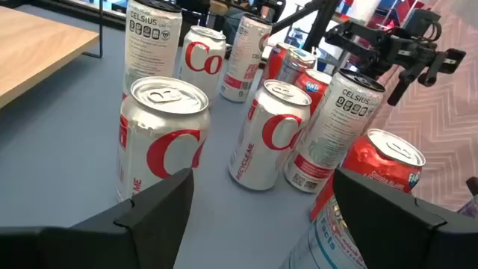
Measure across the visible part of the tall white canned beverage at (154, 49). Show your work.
True size ≈ 5.7 cm
Endpoints: (125, 48), (176, 50)
Size in the image = sqrt((176 - 125)^2 + (50 - 48)^2) = 51 px
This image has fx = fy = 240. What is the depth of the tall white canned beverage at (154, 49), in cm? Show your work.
Depth = focal length * true size / size in the image = 240 * 5.7 / 51 = 26.8 cm
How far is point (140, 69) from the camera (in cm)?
28.1
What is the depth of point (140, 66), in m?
0.279
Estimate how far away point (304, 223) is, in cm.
27.2
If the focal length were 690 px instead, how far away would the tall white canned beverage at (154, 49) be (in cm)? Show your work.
Depth = focal length * true size / size in the image = 690 * 5.7 / 51 = 77.1 cm
